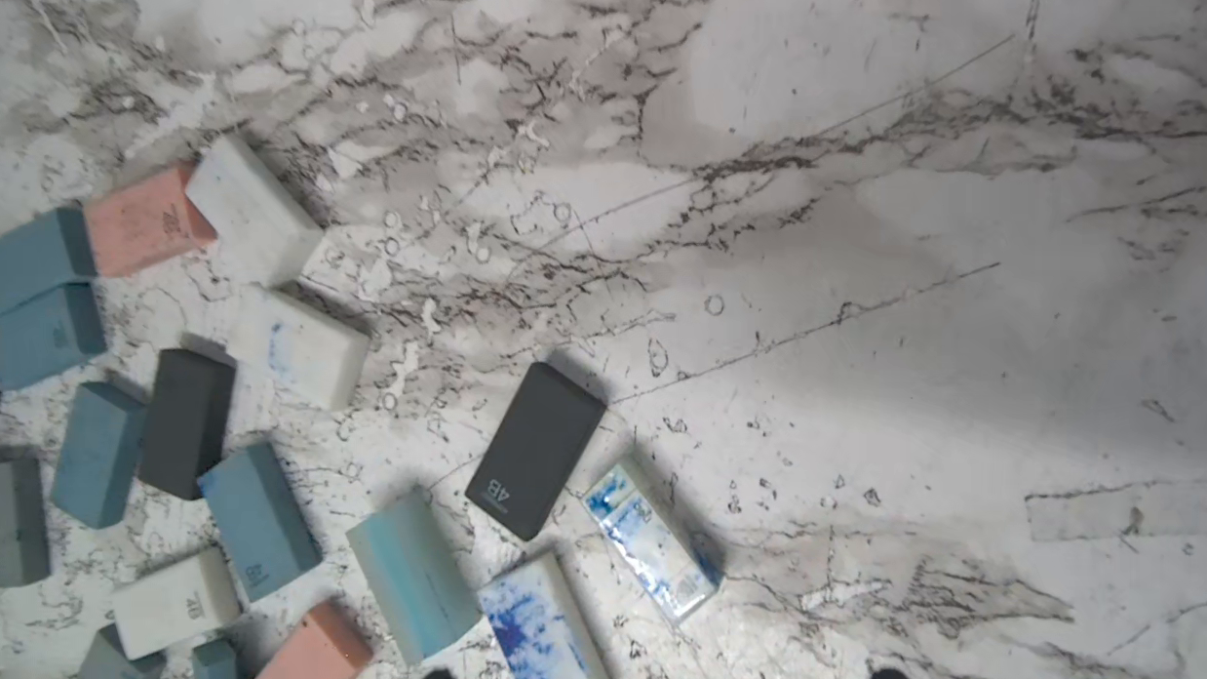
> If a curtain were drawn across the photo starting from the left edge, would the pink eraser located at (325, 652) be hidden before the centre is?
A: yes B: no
A
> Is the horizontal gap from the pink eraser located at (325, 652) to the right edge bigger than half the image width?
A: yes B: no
A
